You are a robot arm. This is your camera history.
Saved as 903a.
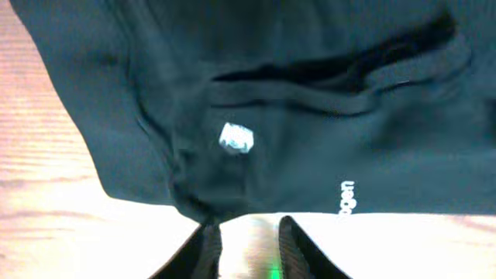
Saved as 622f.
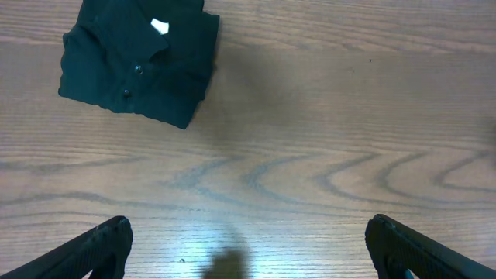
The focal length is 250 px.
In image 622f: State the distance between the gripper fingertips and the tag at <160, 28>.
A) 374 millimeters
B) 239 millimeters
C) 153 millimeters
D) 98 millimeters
A)

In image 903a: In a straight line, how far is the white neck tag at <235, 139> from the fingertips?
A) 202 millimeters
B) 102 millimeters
B)

